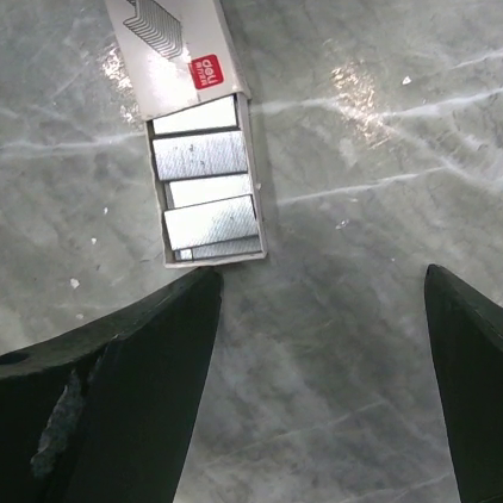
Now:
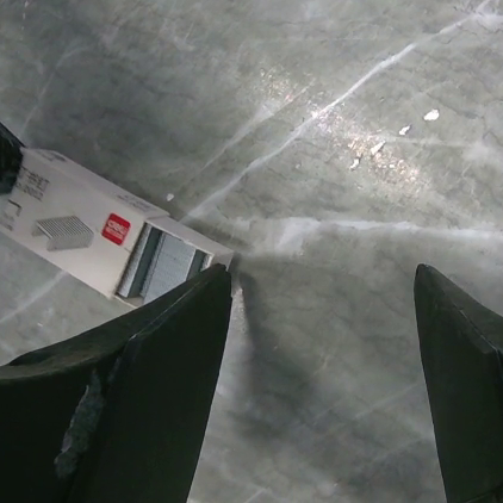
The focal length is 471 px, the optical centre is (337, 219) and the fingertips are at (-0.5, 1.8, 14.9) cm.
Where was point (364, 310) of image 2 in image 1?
out of view
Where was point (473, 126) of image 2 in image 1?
out of view
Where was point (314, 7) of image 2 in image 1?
out of view
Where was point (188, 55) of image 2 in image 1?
out of view
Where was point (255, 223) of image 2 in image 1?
[485, 147]
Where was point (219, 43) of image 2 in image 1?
out of view
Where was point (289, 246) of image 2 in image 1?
out of view
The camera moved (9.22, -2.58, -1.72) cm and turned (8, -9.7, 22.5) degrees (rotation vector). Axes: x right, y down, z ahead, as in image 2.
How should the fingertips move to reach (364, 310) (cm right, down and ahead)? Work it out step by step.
Same point in image 1: out of view, so can't triangulate
Estimated depth: about 15.5 cm
Right of the camera = (x - centre x) * depth / focal length = (364 - 337) * 15.5 / 471 = 0.9 cm
Down from the camera = (y - centre y) * depth / focal length = (310 - 219) * 15.5 / 471 = 3.0 cm
Offset = (right, down, depth) - fingertips = (0.9, 3.0, 15.5) - (-0.5, 1.8, 14.9) = (1.4, 1.2, 0.6) cm
If I closed now, would that point be between the fingertips? maybe
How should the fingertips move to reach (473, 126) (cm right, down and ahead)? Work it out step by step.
Same point in image 1: out of view, so can't triangulate
Estimated depth: about 15.2 cm
Right of the camera = (x - centre x) * depth / focal length = (473 - 337) * 15.2 / 471 = 4.4 cm
Down from the camera = (y - centre y) * depth / focal length = (126 - 219) * 15.2 / 471 = -3.0 cm
Offset = (right, down, depth) - fingertips = (4.4, -3.0, 15.2) - (-0.5, 1.8, 14.9) = (4.9, -4.8, 0.3) cm
If I closed now, would that point be between the fingertips? no
